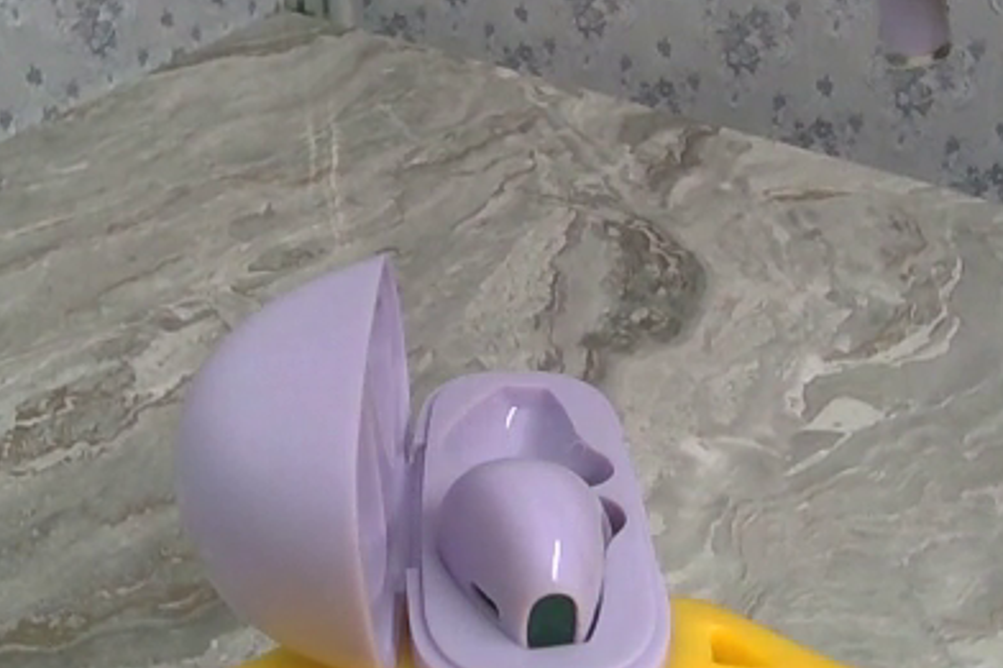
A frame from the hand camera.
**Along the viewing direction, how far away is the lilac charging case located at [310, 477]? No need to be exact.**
7 cm

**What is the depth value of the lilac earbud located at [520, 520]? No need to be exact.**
8 cm

